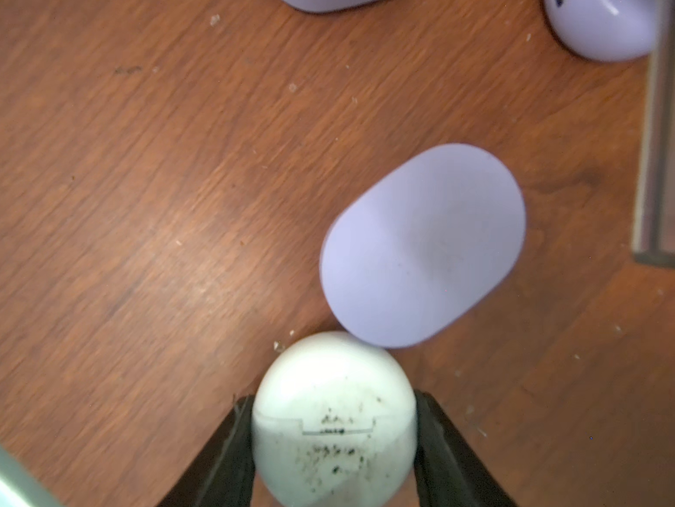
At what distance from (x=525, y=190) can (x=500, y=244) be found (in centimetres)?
3.6

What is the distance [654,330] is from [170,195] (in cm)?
17.9

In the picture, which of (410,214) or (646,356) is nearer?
(410,214)

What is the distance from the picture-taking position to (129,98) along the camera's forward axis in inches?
3.53

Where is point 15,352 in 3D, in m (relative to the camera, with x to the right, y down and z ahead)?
(-0.102, 0.029, 0.092)

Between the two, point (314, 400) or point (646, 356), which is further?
point (646, 356)

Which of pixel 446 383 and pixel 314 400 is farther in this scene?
pixel 446 383

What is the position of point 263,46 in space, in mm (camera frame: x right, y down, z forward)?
(-24, -61, 91)

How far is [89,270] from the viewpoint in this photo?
9.2 cm

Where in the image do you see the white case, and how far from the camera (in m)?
(334, 424), 0.077 m

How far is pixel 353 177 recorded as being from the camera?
96 millimetres

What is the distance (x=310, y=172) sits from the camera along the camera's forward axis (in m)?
0.095

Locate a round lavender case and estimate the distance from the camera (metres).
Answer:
[599,24], 0.086 metres

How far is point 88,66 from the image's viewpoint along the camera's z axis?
0.288ft

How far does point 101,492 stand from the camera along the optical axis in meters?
0.097

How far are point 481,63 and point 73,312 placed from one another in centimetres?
15.4

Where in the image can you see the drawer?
[658, 127]

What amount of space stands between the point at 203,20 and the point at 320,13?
3.7 cm

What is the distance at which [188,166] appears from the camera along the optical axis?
0.092 m

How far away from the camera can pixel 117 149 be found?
90 millimetres
